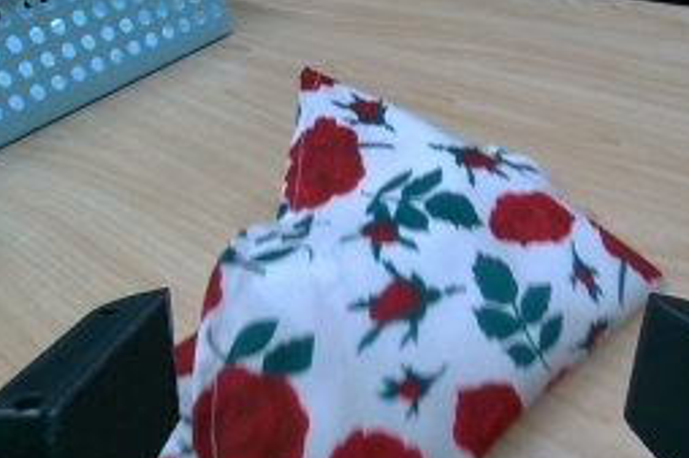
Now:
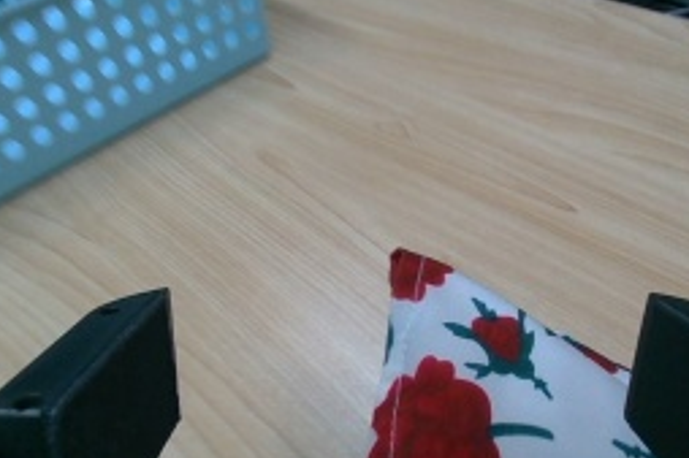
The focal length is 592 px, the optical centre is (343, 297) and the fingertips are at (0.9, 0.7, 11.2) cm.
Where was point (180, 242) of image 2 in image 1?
[167, 143]
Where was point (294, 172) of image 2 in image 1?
[250, 98]
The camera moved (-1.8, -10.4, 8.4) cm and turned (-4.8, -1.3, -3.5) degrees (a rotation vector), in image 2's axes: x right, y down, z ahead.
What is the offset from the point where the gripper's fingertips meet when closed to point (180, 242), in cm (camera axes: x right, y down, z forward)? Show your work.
Match in image 1: (167, 143)
Lens distortion: small
Without the rotation = (167, 143) rotated by (4.8, 1.3, 3.5) degrees = (188, 80)
Parallax in y = 80 - 242 = -162 px
Pixels from centre = 80 - 297 = -217 px
Depth = (focal length × move down - pixels from centre × move ahead) / parallax = (592 × (-10.4) - (-217) × 8.4) / (-162) = (-6156.8 - (-1822.8)) / (-162) = -4334 / (-162) = 26.8 cm
Right of the camera = (x - centre x) × depth / focal length = (180 - 343) × 26.8 / 592 = -7.4 cm
Down from the camera = (y - centre y) × depth / focal length = (242 - 297) × 26.8 / 592 = -2.5 cm
From the fingertips = (right, down, depth) - fingertips = (-7.4, -2.5, 26.8) - (0.9, 0.7, 11.2) = (-8.3, -3.2, 15.6) cm
Between the fingers? no
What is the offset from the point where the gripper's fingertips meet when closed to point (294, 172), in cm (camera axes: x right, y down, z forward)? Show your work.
Match in image 1: (250, 98)
Lens distortion: small
Without the rotation = (250, 98) rotated by (4.8, 1.3, 3.5) degrees = (275, 37)
Parallax in y = 37 - 172 = -135 px
Pixels from centre = 37 - 297 = -260 px
Depth = (focal length × move down - pixels from centre × move ahead) / parallax = (592 × (-10.4) - (-260) × 8.4) / (-135) = (-6156.8 - (-2184)) / (-135) = -3972.8 / (-135) = 29.4 cm
Right of the camera = (x - centre x) × depth / focal length = (294 - 343) × 29.4 / 592 = -2.4 cm
Down from the camera = (y - centre y) × depth / focal length = (172 - 297) × 29.4 / 592 = -6.2 cm
From the fingertips = (right, down, depth) - fingertips = (-2.4, -6.2, 29.4) - (0.9, 0.7, 11.2) = (-3.3, -6.9, 18.2) cm
Between the fingers? no
